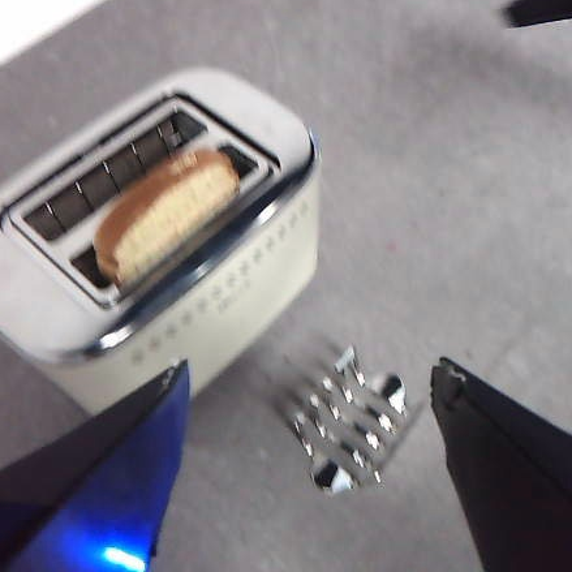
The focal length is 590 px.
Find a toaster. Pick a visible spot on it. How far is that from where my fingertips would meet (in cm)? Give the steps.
Where the fingertips would meet: pixel (311, 379), depth ≈ 13.3 cm
Toaster: pixel (188, 301), depth ≈ 39.0 cm
Ahead = object depth - fingertip depth = 39.0 - 13.3 = 25.7 cm
Right of the fingertips ≈ -8.2 cm
Down from the fingertips ≈ 0.1 cm
Distance = √(ahead² + right² + down²) = √(25.7² + (-8.2)² + 0.1²) = 27.0 cm
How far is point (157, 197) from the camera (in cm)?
34.8
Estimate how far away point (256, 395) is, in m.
0.525
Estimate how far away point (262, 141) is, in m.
0.441
